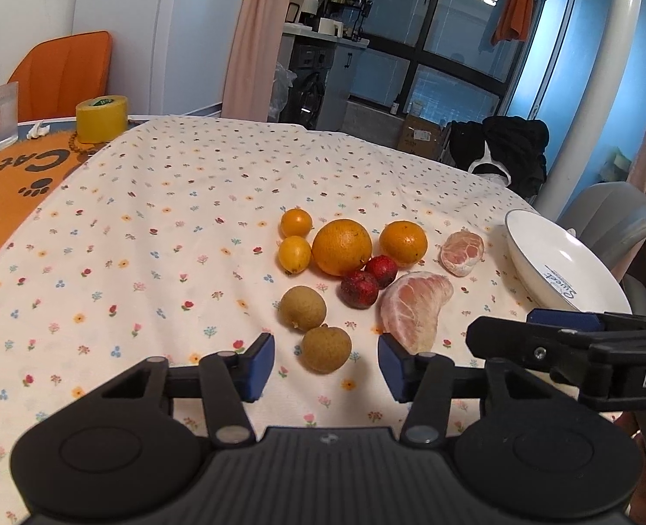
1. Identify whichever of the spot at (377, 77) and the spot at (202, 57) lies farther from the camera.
The spot at (377, 77), it's more distant.
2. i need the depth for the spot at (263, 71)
Roughly 108.9 cm from the viewpoint.
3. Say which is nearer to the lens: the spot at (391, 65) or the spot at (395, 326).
That would be the spot at (395, 326).
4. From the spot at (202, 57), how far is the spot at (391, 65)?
Estimated: 210.7 cm.
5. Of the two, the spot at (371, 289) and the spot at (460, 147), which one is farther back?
Probably the spot at (460, 147).
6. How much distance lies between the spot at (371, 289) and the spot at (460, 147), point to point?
My estimate is 112.9 cm.
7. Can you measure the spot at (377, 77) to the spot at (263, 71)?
About 178.5 cm apart.
